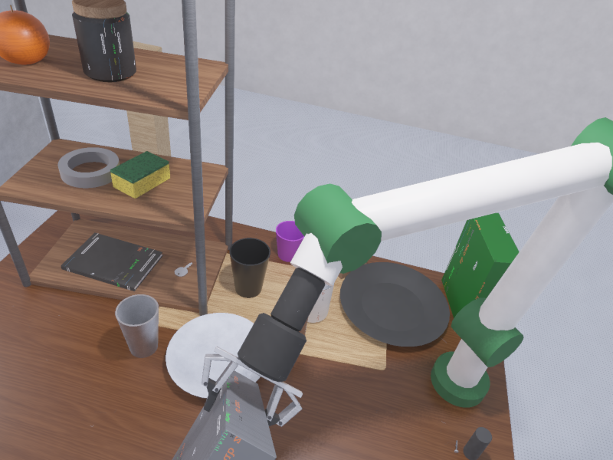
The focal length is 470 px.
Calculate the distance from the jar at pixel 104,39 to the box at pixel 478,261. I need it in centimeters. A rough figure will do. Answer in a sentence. The 3D distance between the jar at pixel 104,39 and the box at pixel 478,261 comes to 78 centimetres.
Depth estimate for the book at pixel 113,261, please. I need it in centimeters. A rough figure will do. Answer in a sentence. In camera coordinates, the book at pixel 113,261 has a depth of 104 centimetres.
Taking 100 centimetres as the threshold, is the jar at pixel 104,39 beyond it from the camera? No
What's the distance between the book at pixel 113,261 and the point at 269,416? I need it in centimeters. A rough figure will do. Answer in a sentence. The distance separating the book at pixel 113,261 and the point at 269,416 is roughly 63 centimetres.
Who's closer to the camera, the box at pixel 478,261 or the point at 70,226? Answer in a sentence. Of the box at pixel 478,261 and the point at 70,226, the lower depth value goes to the box at pixel 478,261.
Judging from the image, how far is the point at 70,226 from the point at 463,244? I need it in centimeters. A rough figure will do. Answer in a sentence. The vector from the point at 70,226 to the point at 463,244 has a length of 93 centimetres.
